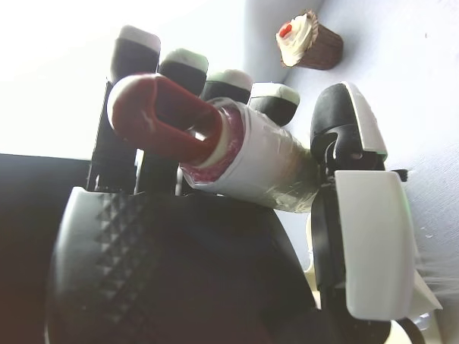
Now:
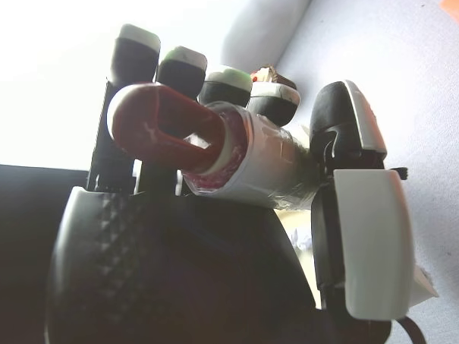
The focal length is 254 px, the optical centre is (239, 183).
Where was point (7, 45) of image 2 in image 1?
[4, 19]
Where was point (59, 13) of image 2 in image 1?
out of view
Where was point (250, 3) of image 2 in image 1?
out of view
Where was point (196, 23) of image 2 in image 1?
out of view
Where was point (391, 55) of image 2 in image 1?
out of view
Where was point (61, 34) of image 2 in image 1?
[62, 2]
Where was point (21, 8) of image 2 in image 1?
out of view
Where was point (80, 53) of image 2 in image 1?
[83, 24]
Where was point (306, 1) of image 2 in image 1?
out of view
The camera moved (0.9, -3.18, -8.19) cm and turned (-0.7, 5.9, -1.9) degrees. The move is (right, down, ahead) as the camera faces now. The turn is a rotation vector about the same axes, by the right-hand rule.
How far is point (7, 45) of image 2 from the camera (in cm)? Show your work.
Same point in image 1: (4, 19)
Lens distortion: too large to triangulate
Estimated depth ≈ 39.1 cm
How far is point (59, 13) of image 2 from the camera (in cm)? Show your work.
Same point in image 1: out of view, so can't triangulate
Estimated depth ≈ 38.4 cm
